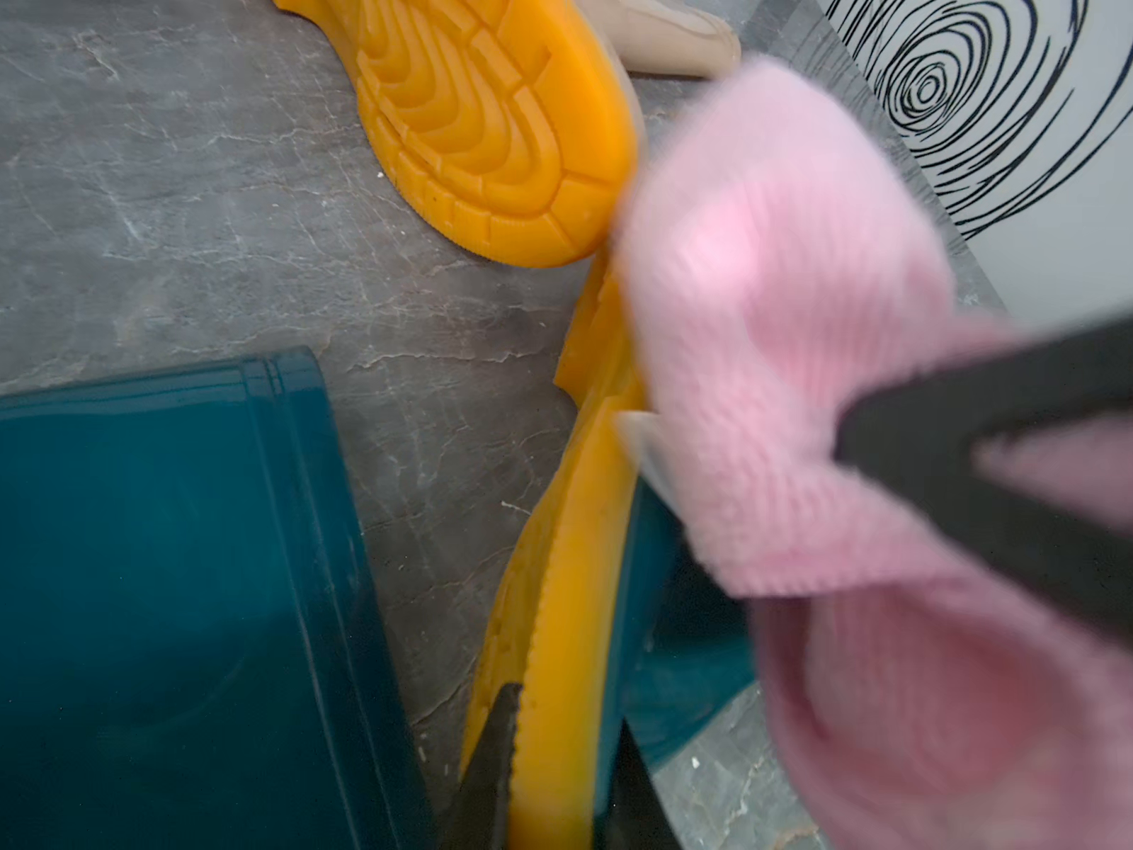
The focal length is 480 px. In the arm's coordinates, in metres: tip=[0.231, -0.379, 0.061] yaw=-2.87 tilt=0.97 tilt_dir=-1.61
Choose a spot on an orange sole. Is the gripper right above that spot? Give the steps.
Orange sole: pixel (502, 128)
Where the gripper would land: (557, 698)
Gap right in the image ≈ -0.020 m
Gap up in the image ≈ 0.149 m
Image right, in the arm's axes = (cos(yaw), sin(yaw)) = (cos(-2.87), sin(-2.87)) = (-0.963, -0.268)
Image up, in the arm's axes = (-sin(yaw), cos(yaw)) = (0.268, -0.963)
Move = gap right × image right + gap up × image up = -0.020 × (-0.963, -0.268) + 0.149 × (0.268, -0.963) = (0.059, -0.138) m
Target = tip + move = (0.231, -0.379) + (0.059, -0.138) = (0.290, -0.517) m
Length of the move = √(0.059² + (-0.138)²) = 0.150 m
Lined up (within 0.02 m)? 0.150 ≥ 0.02, so no
